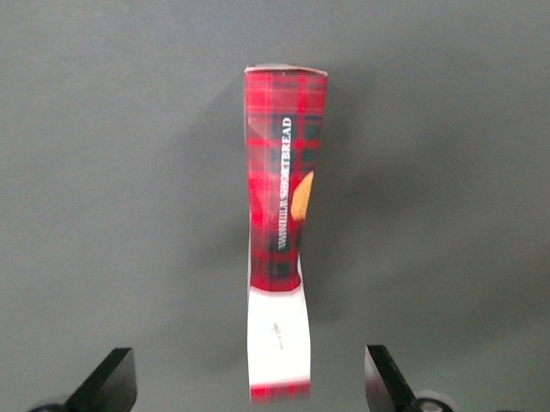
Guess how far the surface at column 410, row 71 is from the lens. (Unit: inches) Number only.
11.4
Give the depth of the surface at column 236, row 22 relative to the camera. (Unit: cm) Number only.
26.9
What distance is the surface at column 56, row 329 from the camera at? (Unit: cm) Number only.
33.2
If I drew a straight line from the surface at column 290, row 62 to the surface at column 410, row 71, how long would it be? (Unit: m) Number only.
0.088
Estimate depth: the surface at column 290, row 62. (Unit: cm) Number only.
28.0
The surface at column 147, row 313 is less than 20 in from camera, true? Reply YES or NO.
YES
